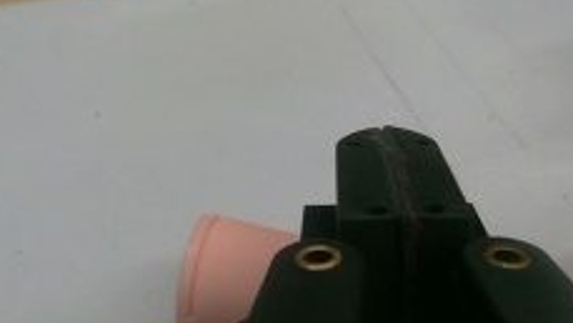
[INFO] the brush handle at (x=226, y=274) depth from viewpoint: 4.8 in
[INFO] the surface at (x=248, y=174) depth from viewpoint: 7.3 in
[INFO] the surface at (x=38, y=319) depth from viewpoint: 6.0 in
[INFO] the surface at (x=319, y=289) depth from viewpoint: 2.8 in
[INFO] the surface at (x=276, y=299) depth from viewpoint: 2.7 in
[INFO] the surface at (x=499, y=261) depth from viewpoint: 3.0 in
